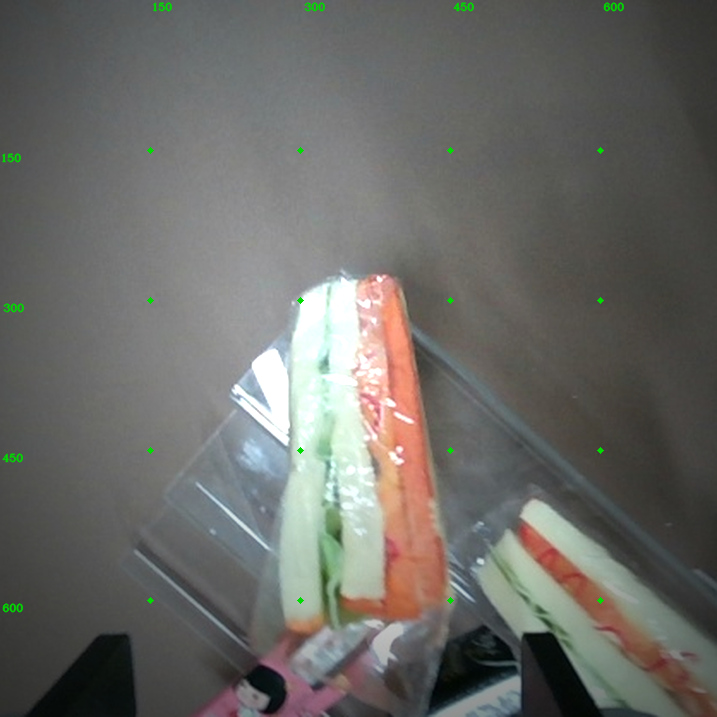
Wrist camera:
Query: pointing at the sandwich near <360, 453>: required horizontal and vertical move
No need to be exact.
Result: To line the gripper up with the sandwich near <360, 453>, it should move 5mm to the right and 31mm up.
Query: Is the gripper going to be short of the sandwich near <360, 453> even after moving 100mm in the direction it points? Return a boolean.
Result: false
